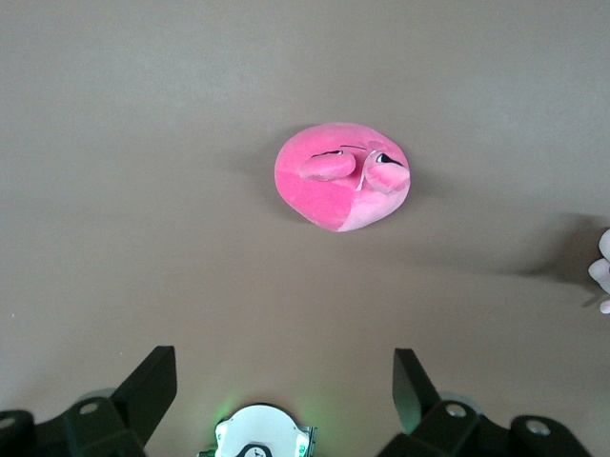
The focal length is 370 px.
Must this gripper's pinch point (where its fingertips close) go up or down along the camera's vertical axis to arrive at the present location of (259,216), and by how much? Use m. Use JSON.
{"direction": "up", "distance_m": 0.088}

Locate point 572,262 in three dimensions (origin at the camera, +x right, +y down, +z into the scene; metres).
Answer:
(0.427, 0.048, 0.591)

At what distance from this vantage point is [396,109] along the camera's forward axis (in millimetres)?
543

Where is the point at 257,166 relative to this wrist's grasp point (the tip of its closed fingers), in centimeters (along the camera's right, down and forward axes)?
(-6.8, -16.6, 41.4)

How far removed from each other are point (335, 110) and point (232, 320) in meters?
0.395

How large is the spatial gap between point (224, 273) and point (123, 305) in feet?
0.654

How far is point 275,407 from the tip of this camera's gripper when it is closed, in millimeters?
600

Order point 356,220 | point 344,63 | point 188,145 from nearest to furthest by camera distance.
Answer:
point 356,220, point 344,63, point 188,145

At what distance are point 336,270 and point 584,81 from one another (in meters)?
0.453

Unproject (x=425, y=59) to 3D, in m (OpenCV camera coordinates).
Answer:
(0.168, -0.247, 0.523)

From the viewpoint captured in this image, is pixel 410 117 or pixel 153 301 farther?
pixel 153 301

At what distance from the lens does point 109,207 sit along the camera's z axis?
2.000ft

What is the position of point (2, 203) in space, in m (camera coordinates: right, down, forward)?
(-0.516, -0.050, 0.619)

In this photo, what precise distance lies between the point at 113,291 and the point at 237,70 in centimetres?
43.4

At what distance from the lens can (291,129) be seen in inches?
22.04

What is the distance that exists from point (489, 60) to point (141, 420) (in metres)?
0.591

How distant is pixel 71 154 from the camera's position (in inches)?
23.18

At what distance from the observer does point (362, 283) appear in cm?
62.2

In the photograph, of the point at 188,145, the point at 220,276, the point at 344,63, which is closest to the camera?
the point at 344,63

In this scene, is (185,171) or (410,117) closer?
(410,117)

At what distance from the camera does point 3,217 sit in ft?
2.054

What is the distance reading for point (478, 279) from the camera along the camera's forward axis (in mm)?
608

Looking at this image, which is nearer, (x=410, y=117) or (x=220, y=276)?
(x=410, y=117)

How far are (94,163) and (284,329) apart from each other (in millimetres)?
419

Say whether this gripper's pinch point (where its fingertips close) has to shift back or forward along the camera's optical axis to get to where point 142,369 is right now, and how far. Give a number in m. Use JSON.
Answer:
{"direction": "back", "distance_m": 0.035}

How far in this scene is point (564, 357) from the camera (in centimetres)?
63.8

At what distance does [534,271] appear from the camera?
23.56 inches
